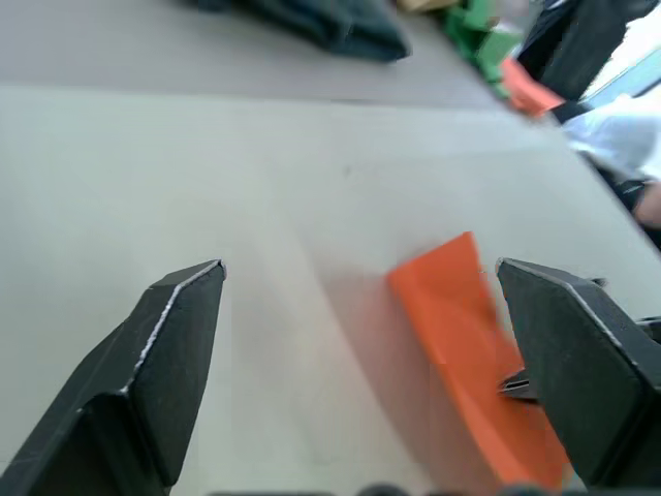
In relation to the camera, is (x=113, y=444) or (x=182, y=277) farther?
(x=182, y=277)

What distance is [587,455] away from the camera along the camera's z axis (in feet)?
0.23

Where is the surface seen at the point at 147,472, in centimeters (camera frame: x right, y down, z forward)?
(-3.0, 3.7, 6.5)

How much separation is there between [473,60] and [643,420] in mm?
620

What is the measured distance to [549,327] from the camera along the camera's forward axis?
3.12 inches

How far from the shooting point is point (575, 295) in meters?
0.07

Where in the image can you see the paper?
[454, 321]

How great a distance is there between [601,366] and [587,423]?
0.038 ft

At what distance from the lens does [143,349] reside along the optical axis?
6.2 centimetres

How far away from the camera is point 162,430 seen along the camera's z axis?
0.214ft

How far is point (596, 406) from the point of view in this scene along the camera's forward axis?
6.6 cm

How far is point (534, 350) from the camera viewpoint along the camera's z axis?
8.6cm

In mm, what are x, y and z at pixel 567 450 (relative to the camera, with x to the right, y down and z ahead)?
(44, 38, 75)

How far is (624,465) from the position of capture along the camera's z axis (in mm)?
63
